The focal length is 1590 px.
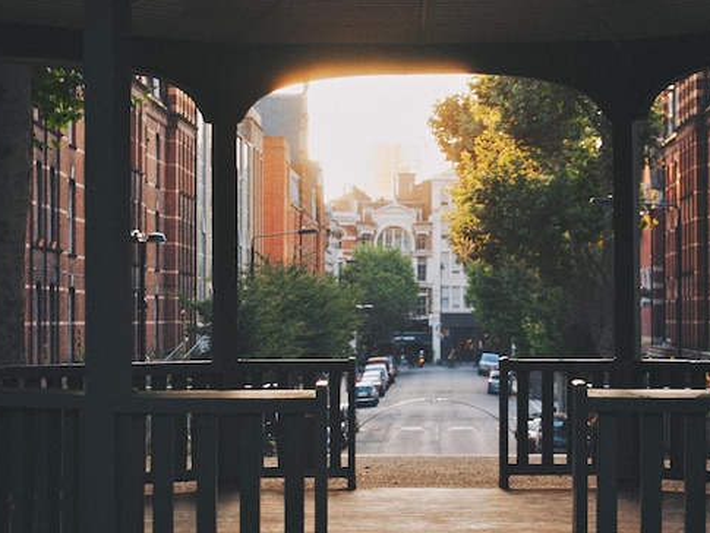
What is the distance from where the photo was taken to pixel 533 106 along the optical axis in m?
51.1

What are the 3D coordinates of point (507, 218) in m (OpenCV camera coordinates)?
(4.93, -1.54, 51.45)

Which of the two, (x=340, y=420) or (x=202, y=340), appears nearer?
(x=340, y=420)

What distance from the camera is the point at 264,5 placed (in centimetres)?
1153

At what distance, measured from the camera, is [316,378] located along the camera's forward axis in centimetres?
1349

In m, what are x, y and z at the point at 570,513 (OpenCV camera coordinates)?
(1.51, 1.73, 11.12)

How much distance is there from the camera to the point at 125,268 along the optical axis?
310 inches

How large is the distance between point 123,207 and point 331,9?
4.17 meters

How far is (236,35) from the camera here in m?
12.6

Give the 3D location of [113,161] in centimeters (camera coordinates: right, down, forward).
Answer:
(-120, -52, 790)

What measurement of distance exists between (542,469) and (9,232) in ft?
30.1

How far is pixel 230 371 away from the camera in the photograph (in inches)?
511

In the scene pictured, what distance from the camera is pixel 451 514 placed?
35.5 feet

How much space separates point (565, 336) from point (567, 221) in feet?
41.2

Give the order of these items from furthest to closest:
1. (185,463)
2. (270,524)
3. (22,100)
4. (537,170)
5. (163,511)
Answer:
(537,170) → (22,100) → (185,463) → (270,524) → (163,511)

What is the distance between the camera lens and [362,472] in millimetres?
14832

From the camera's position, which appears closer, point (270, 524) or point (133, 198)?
point (270, 524)

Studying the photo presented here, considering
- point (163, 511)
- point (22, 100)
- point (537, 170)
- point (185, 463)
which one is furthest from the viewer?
point (537, 170)

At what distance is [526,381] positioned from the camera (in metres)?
13.5

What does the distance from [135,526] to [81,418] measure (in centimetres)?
62

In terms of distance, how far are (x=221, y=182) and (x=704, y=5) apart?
404 centimetres

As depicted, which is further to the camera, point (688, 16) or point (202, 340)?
point (202, 340)

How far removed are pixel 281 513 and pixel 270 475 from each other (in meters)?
2.09
